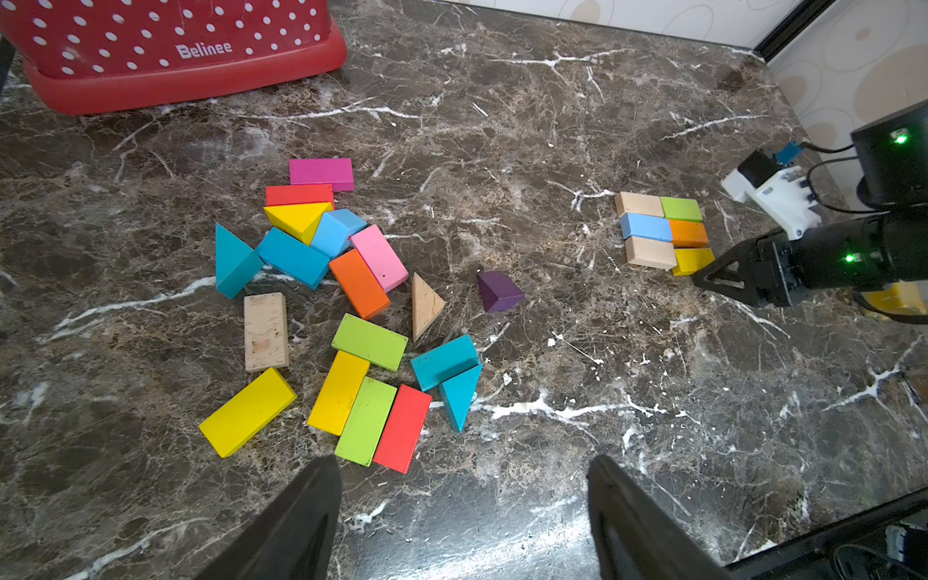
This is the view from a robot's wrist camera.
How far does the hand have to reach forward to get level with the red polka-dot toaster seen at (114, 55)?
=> 0.27m.
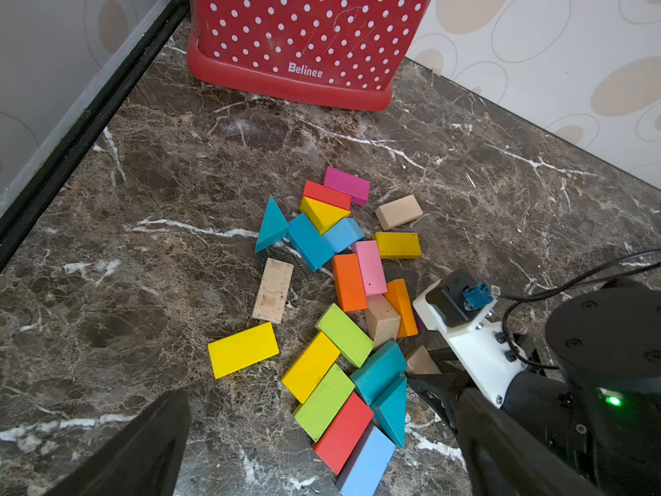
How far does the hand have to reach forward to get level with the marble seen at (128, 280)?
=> 0.16m.
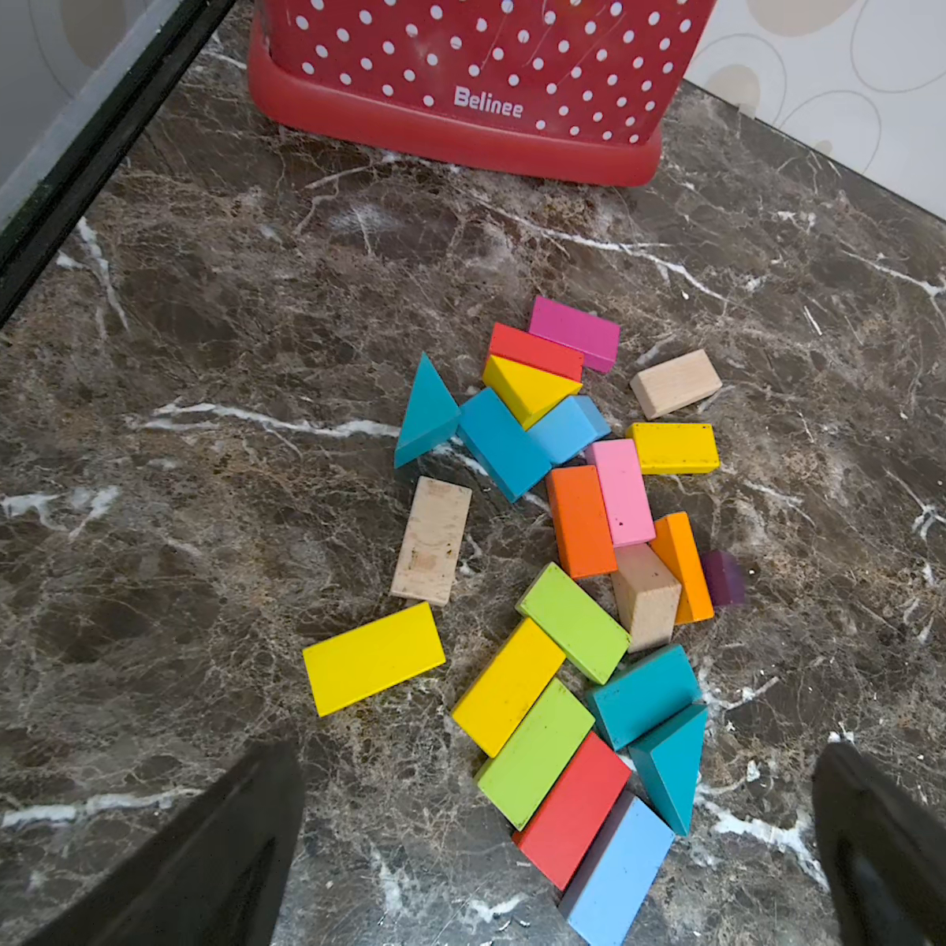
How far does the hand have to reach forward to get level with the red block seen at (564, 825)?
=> 0.09m.
